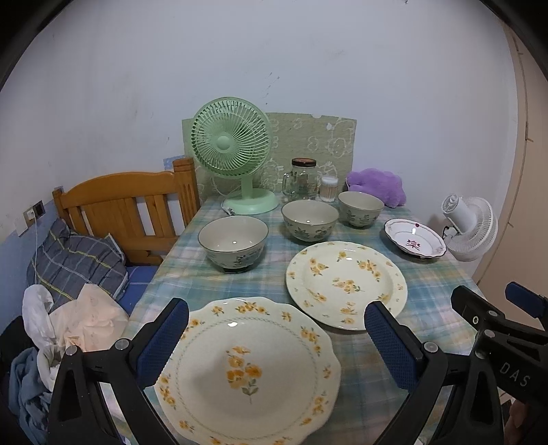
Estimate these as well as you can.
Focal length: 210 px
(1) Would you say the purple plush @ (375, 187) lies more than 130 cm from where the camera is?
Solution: No.
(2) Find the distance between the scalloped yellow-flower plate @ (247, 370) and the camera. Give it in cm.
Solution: 21.9
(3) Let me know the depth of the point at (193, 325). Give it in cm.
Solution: 25.0
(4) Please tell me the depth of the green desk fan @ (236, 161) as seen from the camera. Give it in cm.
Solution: 47.5
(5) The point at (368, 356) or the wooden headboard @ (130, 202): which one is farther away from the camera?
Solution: wooden headboard @ (130, 202)
